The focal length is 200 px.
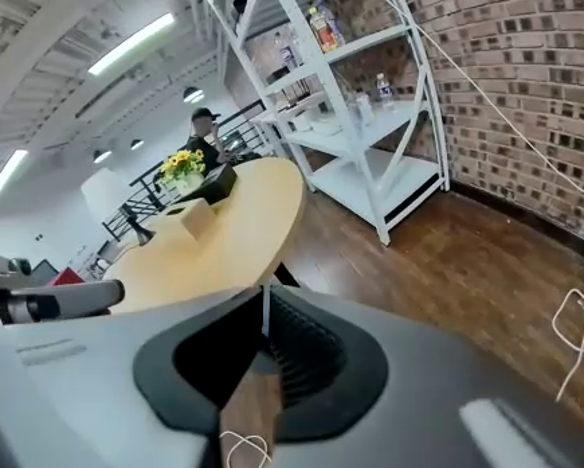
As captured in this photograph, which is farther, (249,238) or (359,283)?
(359,283)

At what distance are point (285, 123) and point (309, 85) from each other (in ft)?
2.217

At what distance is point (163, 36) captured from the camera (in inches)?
67.99

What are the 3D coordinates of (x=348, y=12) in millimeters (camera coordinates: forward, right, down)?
(750, 381, -1262)

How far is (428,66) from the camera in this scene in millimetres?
657

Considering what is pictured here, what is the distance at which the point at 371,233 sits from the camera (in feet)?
4.006

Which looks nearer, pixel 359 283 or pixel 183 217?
pixel 183 217

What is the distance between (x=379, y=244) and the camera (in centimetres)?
114.0

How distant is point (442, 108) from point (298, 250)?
120.0 centimetres

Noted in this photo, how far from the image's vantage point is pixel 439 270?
86.4cm

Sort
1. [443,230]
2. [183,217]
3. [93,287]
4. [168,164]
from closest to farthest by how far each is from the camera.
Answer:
[93,287] < [183,217] < [168,164] < [443,230]

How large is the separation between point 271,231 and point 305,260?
0.915 metres

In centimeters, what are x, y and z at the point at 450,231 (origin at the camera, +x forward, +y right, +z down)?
(95.1, 83.3, 2.2)

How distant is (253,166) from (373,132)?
1.870 ft

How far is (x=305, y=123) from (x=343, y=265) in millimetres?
951

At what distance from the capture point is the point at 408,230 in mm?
1096

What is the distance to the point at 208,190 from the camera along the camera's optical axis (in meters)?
0.689

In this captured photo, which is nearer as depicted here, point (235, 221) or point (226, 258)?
point (226, 258)

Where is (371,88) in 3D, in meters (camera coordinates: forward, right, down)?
(1.111, 0.565, -0.952)

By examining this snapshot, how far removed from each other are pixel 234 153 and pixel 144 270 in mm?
1485

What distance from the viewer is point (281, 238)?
406mm

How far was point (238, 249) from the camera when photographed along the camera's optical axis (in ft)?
1.455

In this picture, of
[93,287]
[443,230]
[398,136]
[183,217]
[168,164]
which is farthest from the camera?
[398,136]
